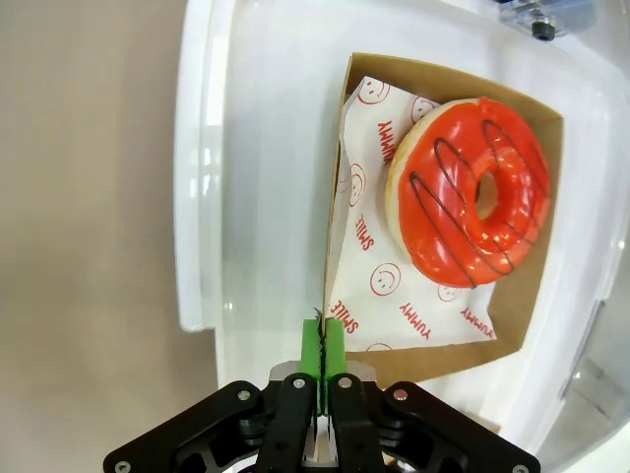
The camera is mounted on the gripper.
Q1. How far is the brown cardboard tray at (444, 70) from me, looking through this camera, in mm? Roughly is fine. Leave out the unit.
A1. 137

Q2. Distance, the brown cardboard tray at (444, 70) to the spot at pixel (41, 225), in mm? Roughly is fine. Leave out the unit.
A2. 209

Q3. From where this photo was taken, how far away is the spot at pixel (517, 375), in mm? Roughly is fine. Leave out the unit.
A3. 248

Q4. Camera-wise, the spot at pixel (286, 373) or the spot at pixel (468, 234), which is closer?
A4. spot at pixel (286, 373)

